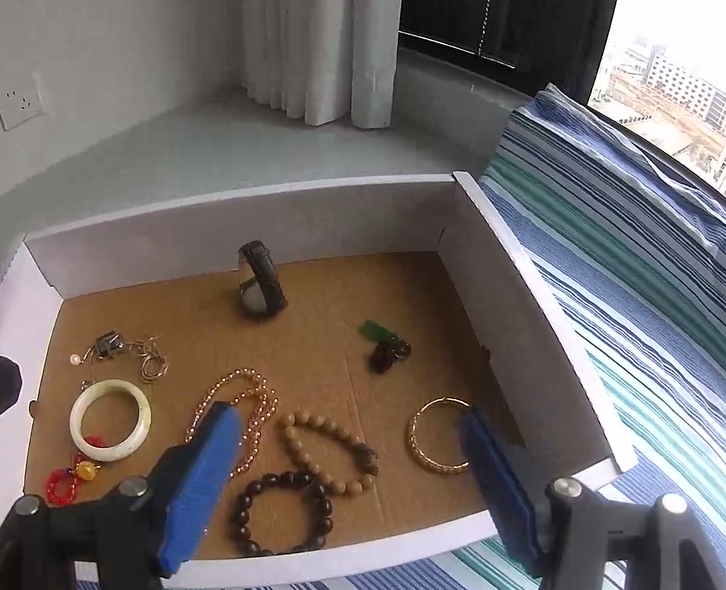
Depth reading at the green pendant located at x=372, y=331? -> 365 millimetres.
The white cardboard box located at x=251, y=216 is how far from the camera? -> 356 millimetres.
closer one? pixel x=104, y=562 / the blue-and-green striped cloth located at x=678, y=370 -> Pixel x=104, y=562.
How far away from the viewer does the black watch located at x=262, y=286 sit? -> 344 millimetres.
